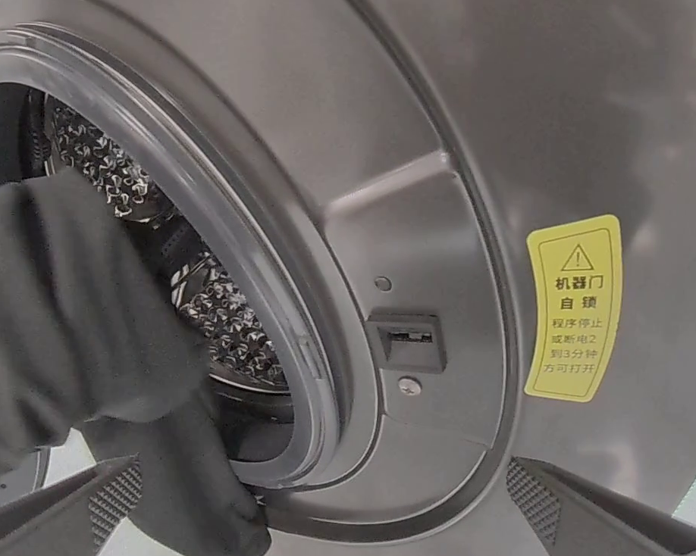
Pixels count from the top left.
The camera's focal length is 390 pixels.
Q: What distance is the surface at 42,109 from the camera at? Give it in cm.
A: It's about 21.8 cm away.
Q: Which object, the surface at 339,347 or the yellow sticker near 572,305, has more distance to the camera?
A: The surface at 339,347 sits farther back.
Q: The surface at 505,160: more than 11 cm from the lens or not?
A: No
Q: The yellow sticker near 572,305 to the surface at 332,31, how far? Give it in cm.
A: I'd say 7.9 cm.
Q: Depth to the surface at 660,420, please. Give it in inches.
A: Maybe 3.6 in.
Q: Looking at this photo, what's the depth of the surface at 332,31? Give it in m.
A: Maybe 0.073 m.
